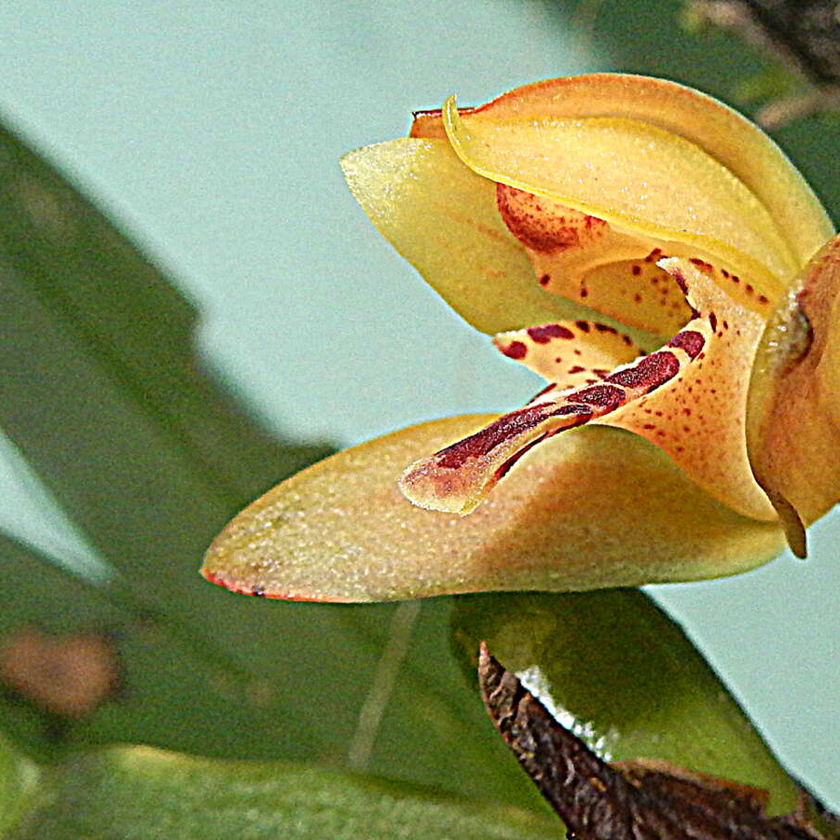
[request] Guess the length of the yellow petal at (497, 542). In centimetres, please.
[reply] Approx. 1.8 centimetres
